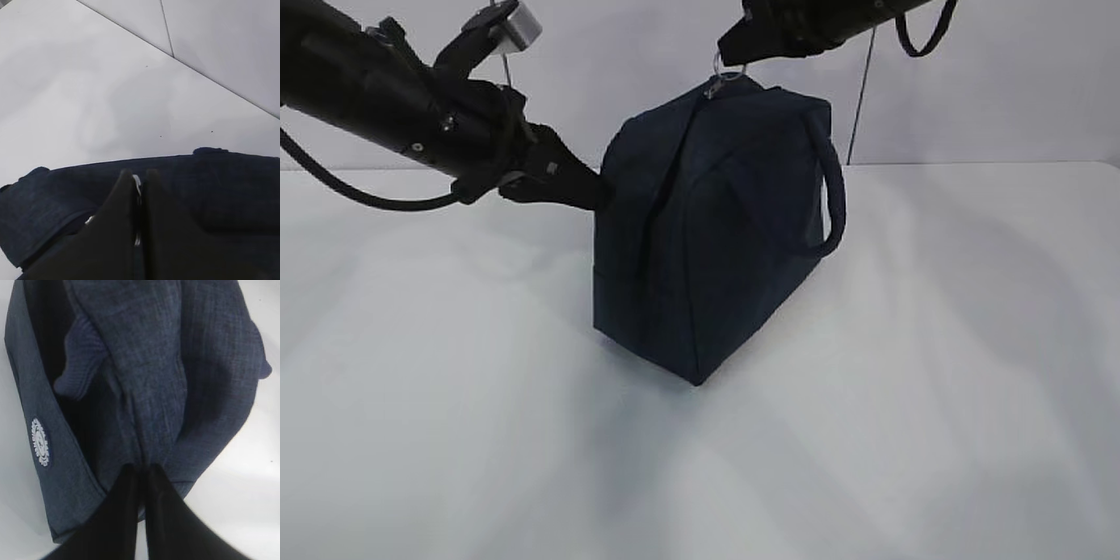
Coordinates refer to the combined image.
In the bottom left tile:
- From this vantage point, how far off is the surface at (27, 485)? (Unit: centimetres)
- Maybe 24.7 centimetres.
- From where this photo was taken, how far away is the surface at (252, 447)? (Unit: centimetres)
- Estimated at 36.4 centimetres.
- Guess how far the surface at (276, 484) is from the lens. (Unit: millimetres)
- Close to 357 millimetres.
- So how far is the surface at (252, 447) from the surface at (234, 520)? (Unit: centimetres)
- Straight line: 9.7 centimetres.
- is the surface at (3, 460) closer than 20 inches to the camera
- Yes.
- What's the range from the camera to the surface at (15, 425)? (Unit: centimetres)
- Depth: 26.2 centimetres.
